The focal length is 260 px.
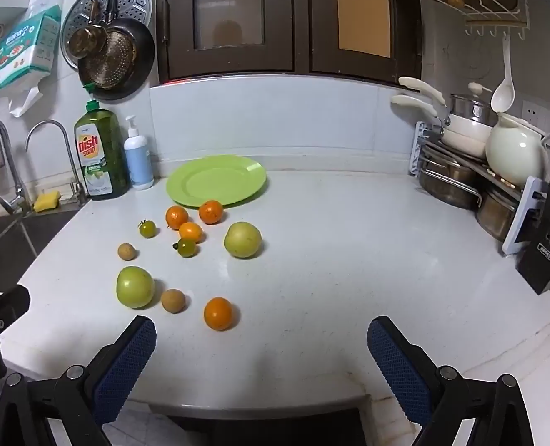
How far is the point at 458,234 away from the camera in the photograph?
1.381 ft

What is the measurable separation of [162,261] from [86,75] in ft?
1.780

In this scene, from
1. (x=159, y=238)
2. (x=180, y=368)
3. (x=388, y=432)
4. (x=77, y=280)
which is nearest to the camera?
(x=388, y=432)

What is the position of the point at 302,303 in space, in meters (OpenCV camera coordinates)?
(0.033, 0.093, 0.288)

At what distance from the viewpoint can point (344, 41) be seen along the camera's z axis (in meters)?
0.570

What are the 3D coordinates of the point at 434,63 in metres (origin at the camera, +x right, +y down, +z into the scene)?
(0.467, -0.472, 0.533)

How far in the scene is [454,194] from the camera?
0.518 m

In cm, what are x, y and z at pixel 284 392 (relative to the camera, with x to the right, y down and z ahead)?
(1.0, 14.9, 19.2)

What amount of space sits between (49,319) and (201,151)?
0.529 meters

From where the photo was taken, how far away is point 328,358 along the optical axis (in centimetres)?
22.2

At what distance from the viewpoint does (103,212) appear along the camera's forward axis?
481 mm

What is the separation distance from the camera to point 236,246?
0.335m

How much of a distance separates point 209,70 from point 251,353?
665mm

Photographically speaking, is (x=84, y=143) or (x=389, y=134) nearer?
(x=84, y=143)

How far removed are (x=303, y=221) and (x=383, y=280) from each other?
0.179 m

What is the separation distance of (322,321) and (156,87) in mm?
629

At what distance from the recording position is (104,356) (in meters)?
0.065

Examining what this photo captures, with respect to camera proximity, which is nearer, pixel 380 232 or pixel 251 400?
pixel 251 400

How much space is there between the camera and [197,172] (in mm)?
590

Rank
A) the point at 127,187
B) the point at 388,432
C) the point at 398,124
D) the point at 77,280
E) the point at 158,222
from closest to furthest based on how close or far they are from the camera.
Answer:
the point at 388,432 → the point at 77,280 → the point at 158,222 → the point at 127,187 → the point at 398,124

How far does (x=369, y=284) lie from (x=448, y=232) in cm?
25.6

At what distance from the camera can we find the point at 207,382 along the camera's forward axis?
19.6 centimetres

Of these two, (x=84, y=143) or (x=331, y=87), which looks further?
(x=331, y=87)
